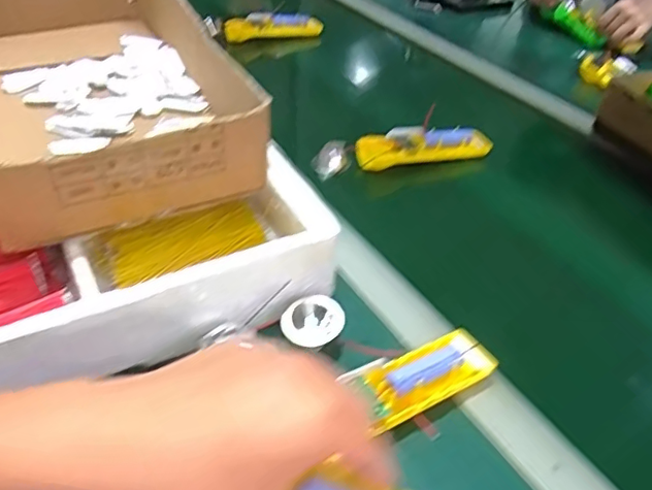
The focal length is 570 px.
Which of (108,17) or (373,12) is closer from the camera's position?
(108,17)

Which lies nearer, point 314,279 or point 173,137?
point 173,137

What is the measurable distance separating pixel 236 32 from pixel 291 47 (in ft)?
0.324

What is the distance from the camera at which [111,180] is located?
1.377ft

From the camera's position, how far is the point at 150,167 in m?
0.427

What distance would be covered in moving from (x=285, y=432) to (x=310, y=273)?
25.5 cm

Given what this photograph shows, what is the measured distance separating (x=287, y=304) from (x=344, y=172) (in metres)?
0.265

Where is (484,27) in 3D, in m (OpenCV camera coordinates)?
(0.337, -0.463, 1.221)

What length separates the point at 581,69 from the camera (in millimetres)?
893

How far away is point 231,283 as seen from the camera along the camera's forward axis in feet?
1.399

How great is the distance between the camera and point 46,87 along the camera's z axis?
23.76 inches

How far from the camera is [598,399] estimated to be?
0.885 meters

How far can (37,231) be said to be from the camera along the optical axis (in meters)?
0.419

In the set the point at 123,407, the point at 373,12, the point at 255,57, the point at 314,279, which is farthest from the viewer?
the point at 373,12

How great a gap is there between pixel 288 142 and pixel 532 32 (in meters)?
0.590

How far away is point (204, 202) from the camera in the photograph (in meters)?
0.477

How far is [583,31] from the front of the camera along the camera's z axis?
106.8 centimetres

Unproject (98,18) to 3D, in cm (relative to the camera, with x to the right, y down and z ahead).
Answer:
(-28.6, -28.6, 71.9)

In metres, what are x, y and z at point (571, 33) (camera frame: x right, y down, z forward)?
(0.465, -0.402, 1.092)

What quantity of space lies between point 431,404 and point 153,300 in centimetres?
21.1

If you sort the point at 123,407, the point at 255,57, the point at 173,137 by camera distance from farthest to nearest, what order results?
1. the point at 255,57
2. the point at 173,137
3. the point at 123,407

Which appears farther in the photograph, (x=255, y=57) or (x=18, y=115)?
(x=255, y=57)

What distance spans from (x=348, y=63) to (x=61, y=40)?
0.669 metres
